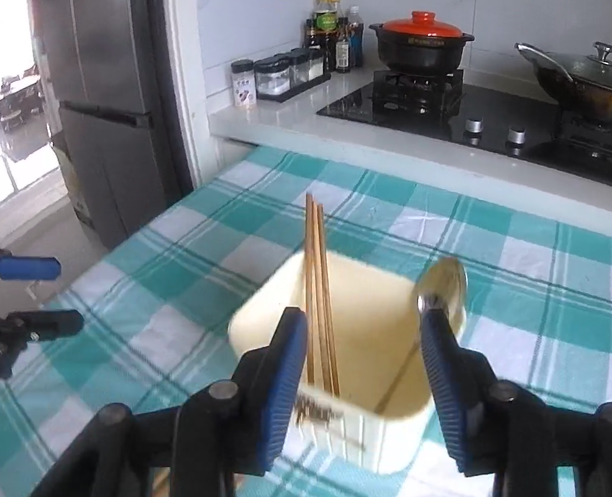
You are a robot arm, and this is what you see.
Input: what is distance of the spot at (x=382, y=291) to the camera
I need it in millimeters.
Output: 331 mm
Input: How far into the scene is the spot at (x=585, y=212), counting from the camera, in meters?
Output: 0.489 m
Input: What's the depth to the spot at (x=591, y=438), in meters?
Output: 0.059 m
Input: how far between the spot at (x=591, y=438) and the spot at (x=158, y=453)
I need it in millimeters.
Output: 96 mm
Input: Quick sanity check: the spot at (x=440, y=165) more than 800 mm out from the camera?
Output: no
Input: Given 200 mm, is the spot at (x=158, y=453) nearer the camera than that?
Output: yes
